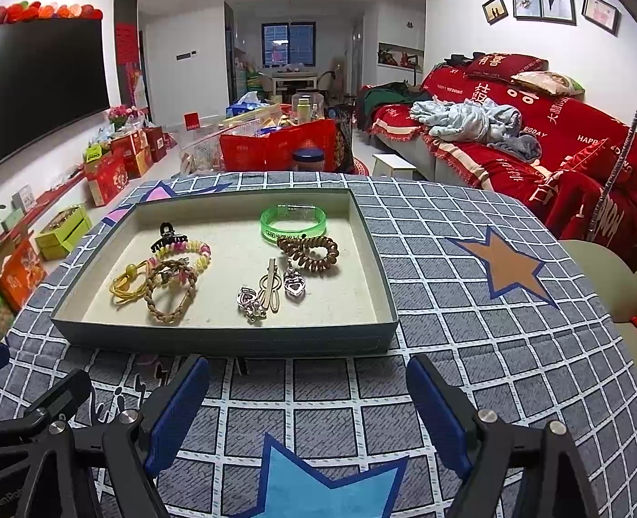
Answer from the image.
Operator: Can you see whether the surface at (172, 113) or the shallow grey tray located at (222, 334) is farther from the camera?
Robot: The surface at (172, 113) is more distant.
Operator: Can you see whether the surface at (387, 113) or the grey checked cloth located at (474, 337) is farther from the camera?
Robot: The surface at (387, 113) is more distant.
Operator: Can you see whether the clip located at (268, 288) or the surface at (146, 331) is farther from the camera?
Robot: The clip located at (268, 288) is more distant.
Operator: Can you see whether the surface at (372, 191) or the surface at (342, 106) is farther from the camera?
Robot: The surface at (342, 106) is more distant.
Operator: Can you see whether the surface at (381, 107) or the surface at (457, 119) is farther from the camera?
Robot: The surface at (381, 107) is more distant.
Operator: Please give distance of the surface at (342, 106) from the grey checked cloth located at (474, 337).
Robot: approx 0.908 meters
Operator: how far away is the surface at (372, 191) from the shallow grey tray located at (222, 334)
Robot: Around 0.329 meters, point to point.
